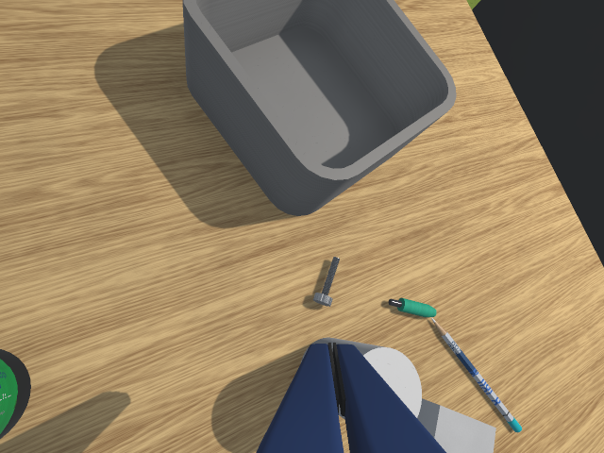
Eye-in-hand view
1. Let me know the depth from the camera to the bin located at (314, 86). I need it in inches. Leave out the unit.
11.9
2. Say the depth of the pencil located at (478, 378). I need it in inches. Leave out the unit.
10.6
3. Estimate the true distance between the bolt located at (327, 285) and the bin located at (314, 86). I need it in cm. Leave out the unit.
19.0
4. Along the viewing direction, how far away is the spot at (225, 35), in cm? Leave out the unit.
25.9
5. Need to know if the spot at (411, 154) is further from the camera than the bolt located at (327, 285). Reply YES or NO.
YES
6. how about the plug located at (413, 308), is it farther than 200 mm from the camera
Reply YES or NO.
YES
